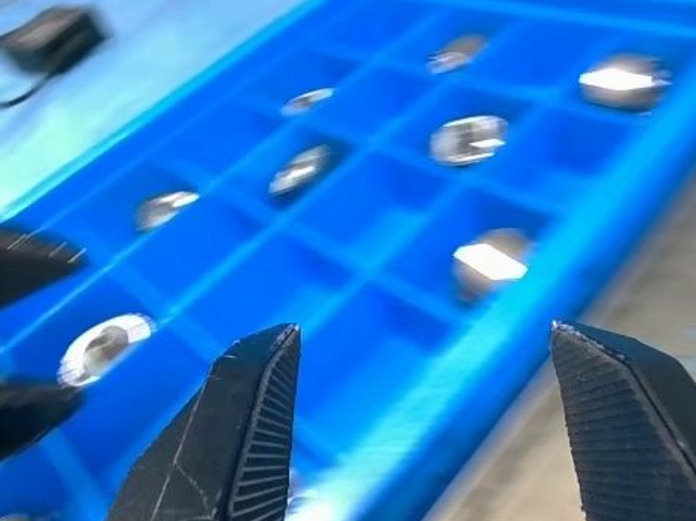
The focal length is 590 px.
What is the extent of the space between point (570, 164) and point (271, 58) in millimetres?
177

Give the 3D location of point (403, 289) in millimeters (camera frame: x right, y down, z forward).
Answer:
(19, 10, 208)

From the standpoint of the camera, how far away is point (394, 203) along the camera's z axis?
28.0 centimetres

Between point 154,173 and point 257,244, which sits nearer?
point 257,244

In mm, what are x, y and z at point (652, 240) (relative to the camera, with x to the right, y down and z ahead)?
(122, -8, 233)

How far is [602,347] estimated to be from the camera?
0.085 m

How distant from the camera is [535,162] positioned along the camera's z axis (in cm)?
26.4

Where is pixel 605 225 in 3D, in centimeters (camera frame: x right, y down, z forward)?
(8.1, -1.1, 18.3)

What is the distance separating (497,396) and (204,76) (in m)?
0.237

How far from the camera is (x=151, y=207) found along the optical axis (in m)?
0.297

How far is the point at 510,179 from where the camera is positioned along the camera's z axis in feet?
0.840

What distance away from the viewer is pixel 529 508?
17.9 cm

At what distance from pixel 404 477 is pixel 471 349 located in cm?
3.9

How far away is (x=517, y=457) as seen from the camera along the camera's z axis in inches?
7.39

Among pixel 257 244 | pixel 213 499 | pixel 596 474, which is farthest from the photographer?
pixel 257 244

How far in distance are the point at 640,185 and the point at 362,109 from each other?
0.171 metres

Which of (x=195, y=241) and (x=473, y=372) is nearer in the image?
(x=473, y=372)

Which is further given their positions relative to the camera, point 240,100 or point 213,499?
point 240,100

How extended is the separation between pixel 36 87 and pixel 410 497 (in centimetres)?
64.9

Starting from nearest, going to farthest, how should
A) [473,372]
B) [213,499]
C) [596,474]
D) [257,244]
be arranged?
[213,499]
[596,474]
[473,372]
[257,244]

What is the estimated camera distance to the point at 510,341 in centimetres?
16.3

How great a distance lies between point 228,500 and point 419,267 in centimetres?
17.8

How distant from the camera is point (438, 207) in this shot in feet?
0.768
